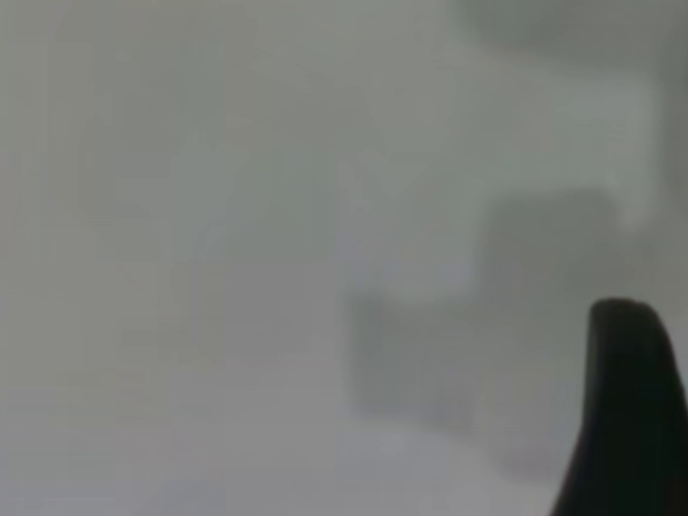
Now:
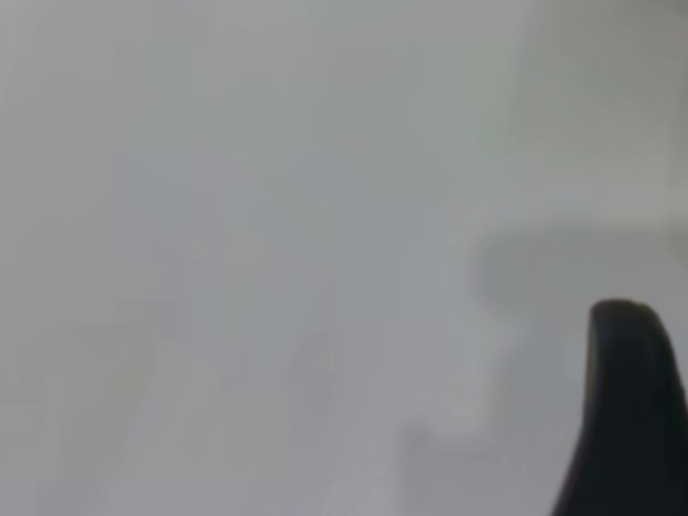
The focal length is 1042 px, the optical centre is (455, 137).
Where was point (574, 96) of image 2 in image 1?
out of view
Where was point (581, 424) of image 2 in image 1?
on the gripper
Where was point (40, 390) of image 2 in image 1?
out of view
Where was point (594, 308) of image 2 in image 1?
on the gripper
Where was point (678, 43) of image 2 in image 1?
out of view
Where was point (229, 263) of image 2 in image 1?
out of view
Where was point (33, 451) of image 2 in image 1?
out of view
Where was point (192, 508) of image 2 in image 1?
out of view
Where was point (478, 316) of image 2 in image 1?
out of view
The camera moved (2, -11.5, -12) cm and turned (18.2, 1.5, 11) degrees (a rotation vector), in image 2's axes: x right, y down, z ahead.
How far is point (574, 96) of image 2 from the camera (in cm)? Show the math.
In image 1: out of view, so can't triangulate
Estimated depth ≈ 34.2 cm
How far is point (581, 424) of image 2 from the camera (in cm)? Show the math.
In image 1: it moves with the camera, so can't triangulate
Estimated depth ≈ 9.8 cm
